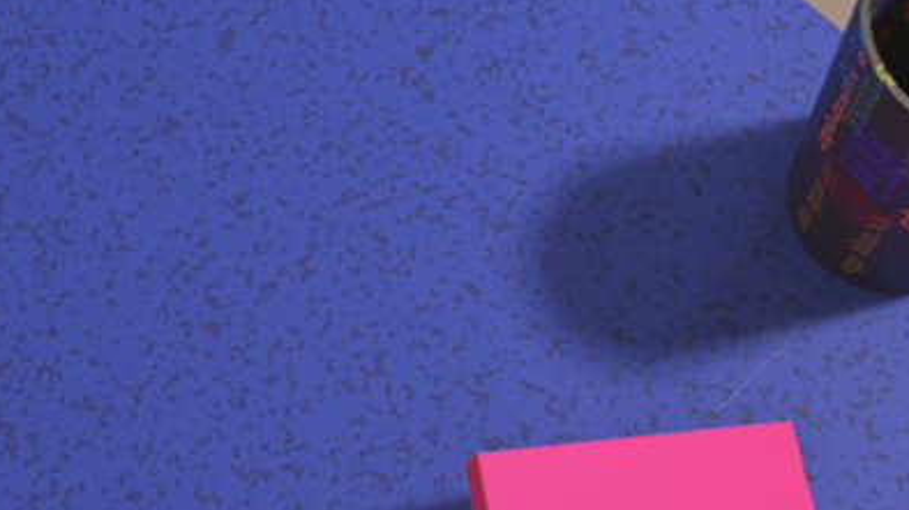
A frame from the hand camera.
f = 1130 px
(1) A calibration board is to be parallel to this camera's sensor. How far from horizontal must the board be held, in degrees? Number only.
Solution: 21
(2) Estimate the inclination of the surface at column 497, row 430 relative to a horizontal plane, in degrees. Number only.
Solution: 0
